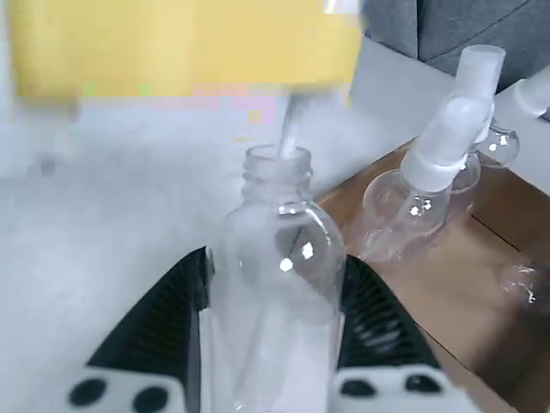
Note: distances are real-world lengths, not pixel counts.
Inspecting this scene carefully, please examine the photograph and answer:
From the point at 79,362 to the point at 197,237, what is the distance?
3.97 inches

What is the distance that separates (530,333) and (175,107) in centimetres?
33.3

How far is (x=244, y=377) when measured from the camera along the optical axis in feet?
0.476

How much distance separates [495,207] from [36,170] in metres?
0.348

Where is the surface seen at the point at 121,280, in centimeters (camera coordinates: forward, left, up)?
(24.6, 10.3, -4.6)

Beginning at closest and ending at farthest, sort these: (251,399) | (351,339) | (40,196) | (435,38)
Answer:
(351,339) → (251,399) → (40,196) → (435,38)

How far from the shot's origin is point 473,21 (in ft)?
1.220

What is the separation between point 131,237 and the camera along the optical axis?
0.266 m

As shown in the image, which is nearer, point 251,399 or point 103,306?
point 251,399

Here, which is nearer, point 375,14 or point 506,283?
point 506,283

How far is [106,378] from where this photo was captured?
0.075m

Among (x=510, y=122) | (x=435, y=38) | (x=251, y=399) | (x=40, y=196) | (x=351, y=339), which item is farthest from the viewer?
(x=435, y=38)

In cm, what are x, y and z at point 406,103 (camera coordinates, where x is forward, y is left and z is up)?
(41.0, -13.0, 10.9)

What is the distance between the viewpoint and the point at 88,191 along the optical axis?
0.939 ft

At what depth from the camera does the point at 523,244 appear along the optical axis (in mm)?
293

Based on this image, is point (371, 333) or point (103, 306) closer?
point (371, 333)

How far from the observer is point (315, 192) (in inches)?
12.36

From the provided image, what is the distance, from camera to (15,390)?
199 mm

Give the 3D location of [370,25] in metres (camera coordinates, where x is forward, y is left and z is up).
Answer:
(0.476, -0.106, 0.222)

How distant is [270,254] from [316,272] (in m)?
0.015

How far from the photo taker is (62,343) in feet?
0.713

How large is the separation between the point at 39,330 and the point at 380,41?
45.7 cm

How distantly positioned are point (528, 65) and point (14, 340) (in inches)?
17.86
